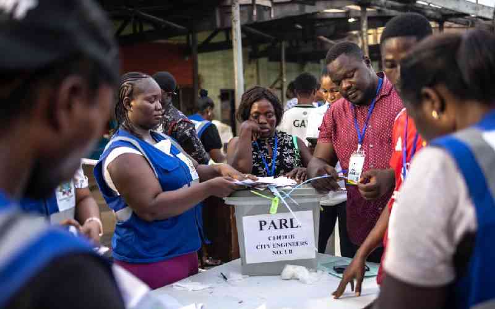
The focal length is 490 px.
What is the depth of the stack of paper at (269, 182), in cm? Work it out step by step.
Opposite edges: (234, 181), (296, 181)
Physical size ≈ 28.1 cm
Size in the image = 296 - 234 = 62 px
Depth = focal length · physical size / size in the image = 490 · 28.1 / 62 = 222.1 cm
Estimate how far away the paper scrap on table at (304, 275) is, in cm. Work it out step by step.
Opposite edges: (282, 270), (321, 277)
Physical size ≈ 17.8 cm
Size in the image = √((321 - 282)² + (277 - 270)²) = 40 px
Depth = focal length · physical size / size in the image = 490 · 17.8 / 40 = 218.1 cm
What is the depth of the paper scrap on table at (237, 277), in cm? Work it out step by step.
Opposite edges: (226, 276), (248, 276)
Physical size ≈ 10.2 cm
Size in the image = 248 - 226 = 22 px
Depth = focal length · physical size / size in the image = 490 · 10.2 / 22 = 227.2 cm
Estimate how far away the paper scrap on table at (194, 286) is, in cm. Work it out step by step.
Opposite edges: (172, 284), (209, 287)
Physical size ≈ 16.4 cm
Size in the image = √((209 - 172)² + (287 - 284)²) = 37 px
Depth = focal length · physical size / size in the image = 490 · 16.4 / 37 = 217.2 cm
